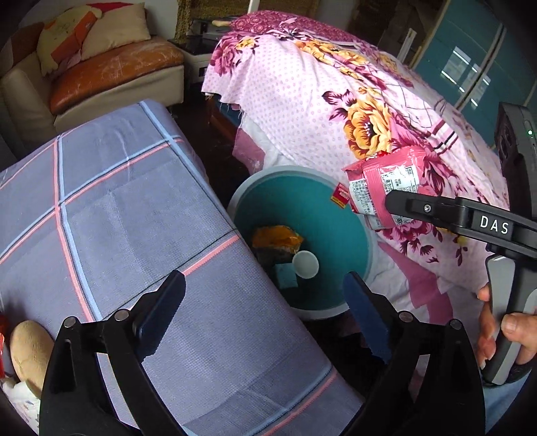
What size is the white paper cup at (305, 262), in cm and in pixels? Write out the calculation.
True size ≈ 6.0 cm
Endpoints: (301, 250), (310, 278)
Size in pixels = sqrt((310 - 301)^2 + (278 - 250)^2) = 29 px
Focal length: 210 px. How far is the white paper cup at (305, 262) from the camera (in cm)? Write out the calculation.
Depth = focal length * true size / size in pixels = 210 * 6.0 / 29 = 43.4 cm
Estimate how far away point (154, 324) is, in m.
0.07
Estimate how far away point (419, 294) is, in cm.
26.9
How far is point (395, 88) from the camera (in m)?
0.30
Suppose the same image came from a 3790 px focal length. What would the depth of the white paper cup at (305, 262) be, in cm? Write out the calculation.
Depth = focal length * true size / size in pixels = 3790 * 6.0 / 29 = 784.1 cm
